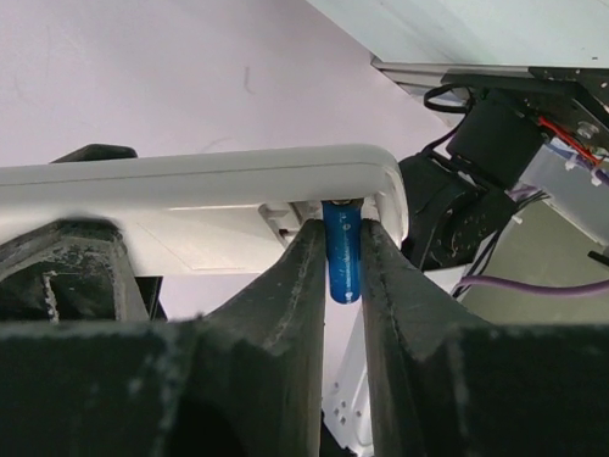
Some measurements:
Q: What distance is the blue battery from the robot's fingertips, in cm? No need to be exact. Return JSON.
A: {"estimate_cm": 2}
